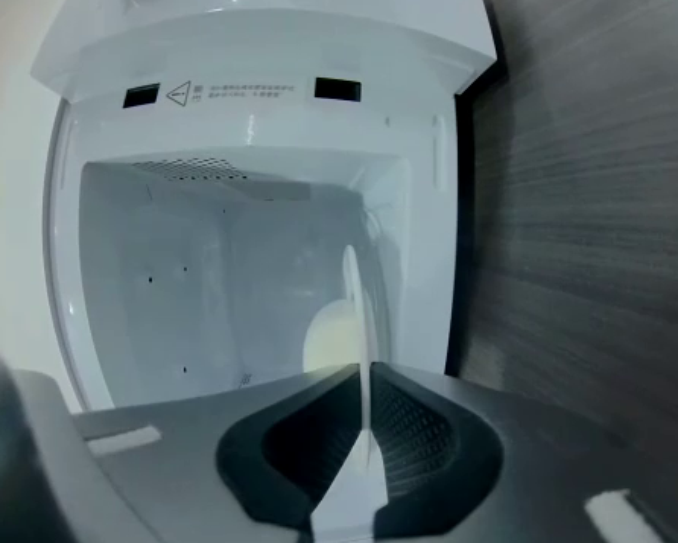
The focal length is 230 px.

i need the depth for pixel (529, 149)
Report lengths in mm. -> Roughly 73 millimetres.
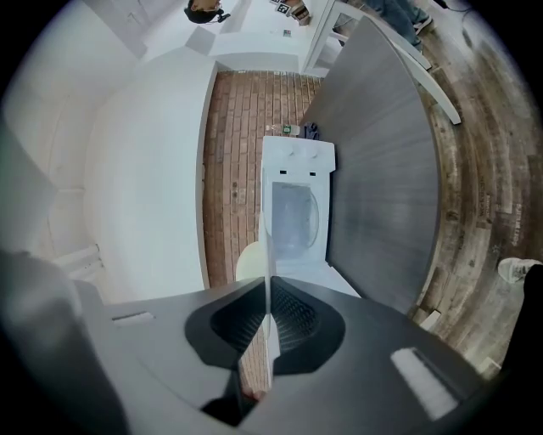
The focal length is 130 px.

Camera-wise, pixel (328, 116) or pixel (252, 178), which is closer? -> Pixel (328, 116).
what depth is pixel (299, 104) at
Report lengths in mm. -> Roughly 819 millimetres.
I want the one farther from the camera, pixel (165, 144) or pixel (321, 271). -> Pixel (165, 144).
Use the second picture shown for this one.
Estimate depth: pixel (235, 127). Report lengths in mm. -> Roughly 817 millimetres.
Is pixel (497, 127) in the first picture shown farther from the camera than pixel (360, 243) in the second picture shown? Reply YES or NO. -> NO.
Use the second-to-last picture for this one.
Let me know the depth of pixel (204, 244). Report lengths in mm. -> Roughly 280 millimetres.
